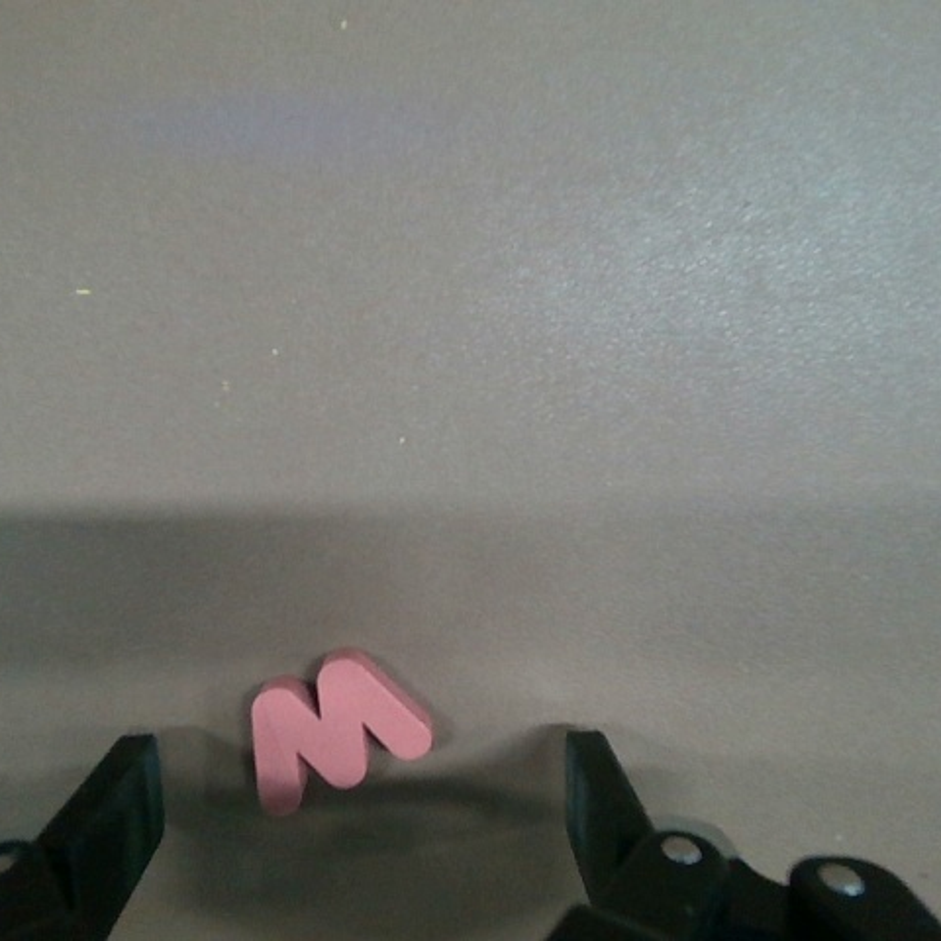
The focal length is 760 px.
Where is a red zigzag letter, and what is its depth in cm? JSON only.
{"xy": [359, 700], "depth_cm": 14.7}
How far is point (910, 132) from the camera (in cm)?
14.4
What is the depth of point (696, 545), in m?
0.150
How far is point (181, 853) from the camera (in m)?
0.157
